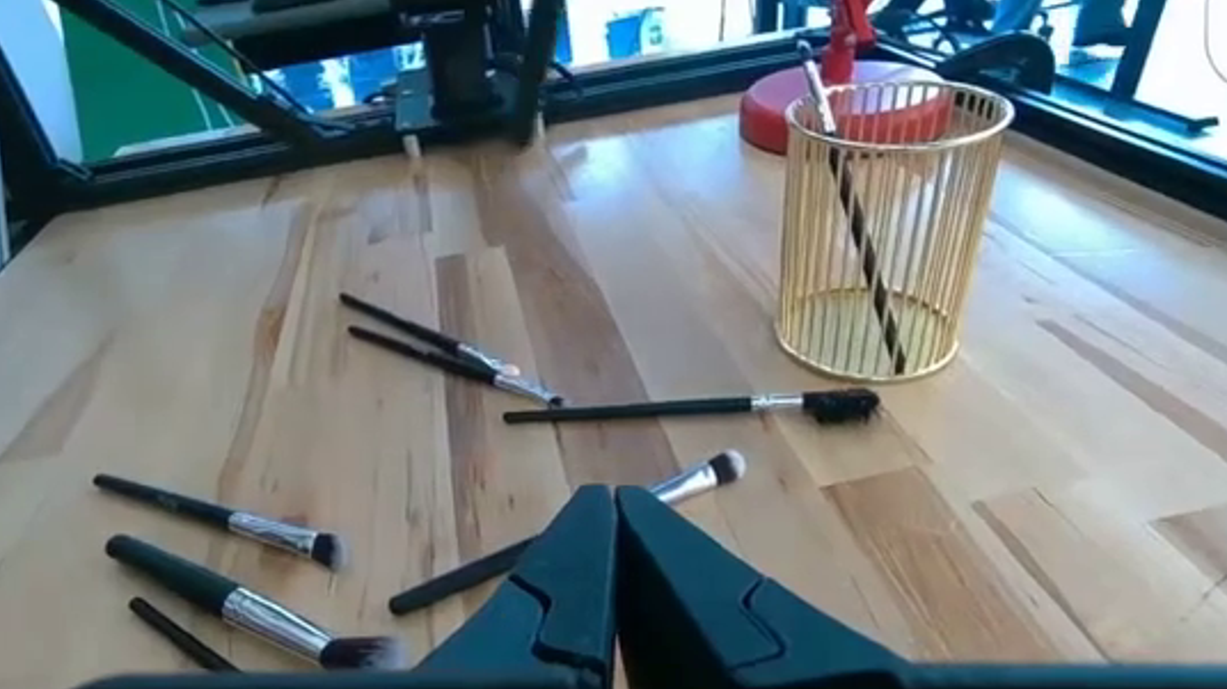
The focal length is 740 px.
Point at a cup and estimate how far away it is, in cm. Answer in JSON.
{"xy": [893, 225], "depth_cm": 27.7}
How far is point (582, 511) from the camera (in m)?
0.09
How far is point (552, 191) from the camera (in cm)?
51.9
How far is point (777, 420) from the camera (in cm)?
29.7
